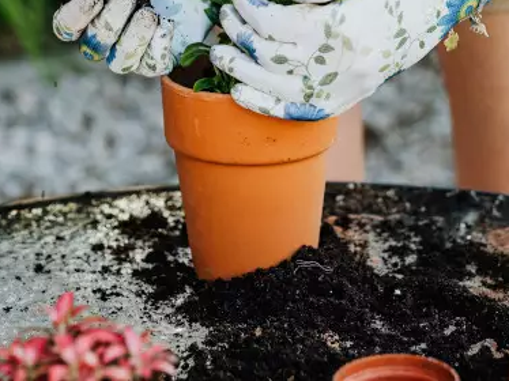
Work out how far the terracotta pot at (244,180) is from the camera's viewpoint. -> Roughly 128cm.
What would you say the width of the terracotta pot at (244,180) is? -> Roughly 11cm.
